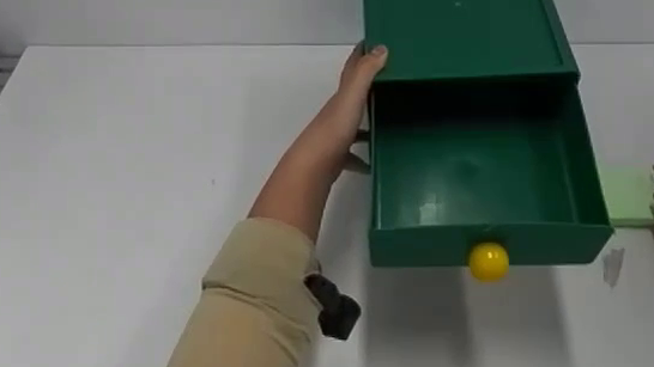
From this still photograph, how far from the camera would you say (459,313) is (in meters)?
0.65

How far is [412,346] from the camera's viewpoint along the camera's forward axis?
631 millimetres

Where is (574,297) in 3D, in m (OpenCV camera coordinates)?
(0.252, 0.116, 0.645)

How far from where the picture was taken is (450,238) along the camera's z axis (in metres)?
0.48

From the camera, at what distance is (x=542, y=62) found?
53.4cm

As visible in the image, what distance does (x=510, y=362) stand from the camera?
61.5 centimetres

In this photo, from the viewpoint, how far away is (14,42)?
36.19 inches

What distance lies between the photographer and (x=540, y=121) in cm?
54.7

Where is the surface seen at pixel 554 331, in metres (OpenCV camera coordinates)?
(0.224, 0.143, 0.629)

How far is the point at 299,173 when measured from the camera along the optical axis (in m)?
0.50

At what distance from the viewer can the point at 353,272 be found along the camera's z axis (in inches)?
26.72

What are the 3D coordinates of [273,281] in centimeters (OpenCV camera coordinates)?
(-3.5, 6.5, 45.7)
